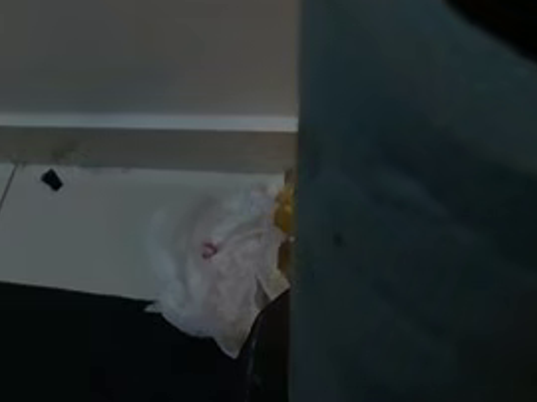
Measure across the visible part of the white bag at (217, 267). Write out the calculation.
Real size: about 12.4 cm
Endpoints: (217, 200), (217, 343)
Size in pixels = 343 - 200 = 143 px
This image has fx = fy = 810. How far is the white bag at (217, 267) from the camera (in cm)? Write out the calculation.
Distance from the camera = focal length * real size / size in pixels = 810 * 12.4 / 143 = 70.2 cm
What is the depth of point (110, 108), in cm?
73.3
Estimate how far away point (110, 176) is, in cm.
81.5
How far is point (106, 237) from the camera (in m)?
0.78
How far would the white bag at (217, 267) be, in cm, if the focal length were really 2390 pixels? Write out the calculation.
Distance from the camera = focal length * real size / size in pixels = 2390 * 12.4 / 143 = 207.2 cm
